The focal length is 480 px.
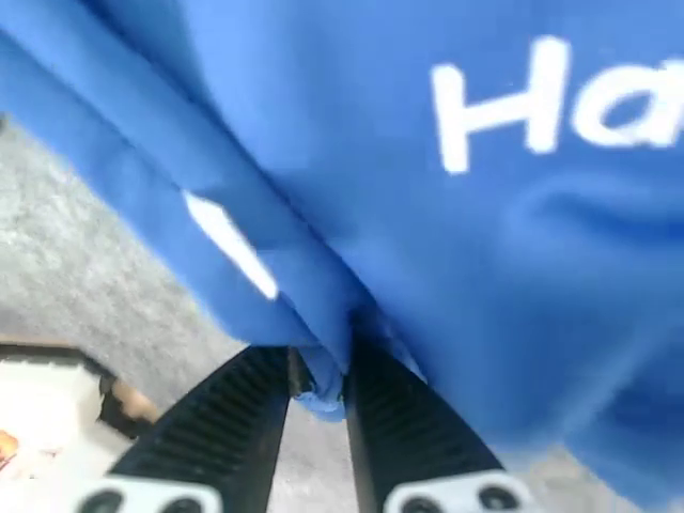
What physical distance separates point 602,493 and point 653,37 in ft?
0.481

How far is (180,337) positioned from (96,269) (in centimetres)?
3.5

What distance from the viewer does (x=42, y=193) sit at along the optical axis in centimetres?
14.0

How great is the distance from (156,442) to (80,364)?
13.1 cm

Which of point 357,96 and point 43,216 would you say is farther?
point 43,216

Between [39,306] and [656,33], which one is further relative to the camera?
[39,306]

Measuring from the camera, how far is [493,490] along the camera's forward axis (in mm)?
76

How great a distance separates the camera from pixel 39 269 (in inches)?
6.44

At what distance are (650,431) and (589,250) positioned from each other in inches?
2.09

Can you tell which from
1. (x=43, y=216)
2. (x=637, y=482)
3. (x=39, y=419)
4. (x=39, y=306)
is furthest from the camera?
(x=39, y=419)

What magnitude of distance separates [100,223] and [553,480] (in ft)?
0.547

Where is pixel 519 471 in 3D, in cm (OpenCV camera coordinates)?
(5.7, 7.4, 16.6)

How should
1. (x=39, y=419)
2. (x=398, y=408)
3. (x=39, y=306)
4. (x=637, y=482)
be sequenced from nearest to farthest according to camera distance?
(x=398, y=408)
(x=637, y=482)
(x=39, y=306)
(x=39, y=419)

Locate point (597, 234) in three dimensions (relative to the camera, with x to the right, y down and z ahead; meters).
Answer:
(0.048, -0.004, 0.095)

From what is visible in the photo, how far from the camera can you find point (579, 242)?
0.317ft

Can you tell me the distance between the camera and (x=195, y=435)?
88 millimetres

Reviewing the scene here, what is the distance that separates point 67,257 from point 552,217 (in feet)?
0.472

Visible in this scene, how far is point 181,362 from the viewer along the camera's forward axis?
0.177m

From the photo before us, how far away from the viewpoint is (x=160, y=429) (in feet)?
0.290

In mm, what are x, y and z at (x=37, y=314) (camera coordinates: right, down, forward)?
(-118, 22, 181)

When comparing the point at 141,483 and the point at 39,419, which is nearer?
the point at 141,483

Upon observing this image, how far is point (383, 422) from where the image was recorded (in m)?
0.095

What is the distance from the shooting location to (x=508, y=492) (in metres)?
0.075
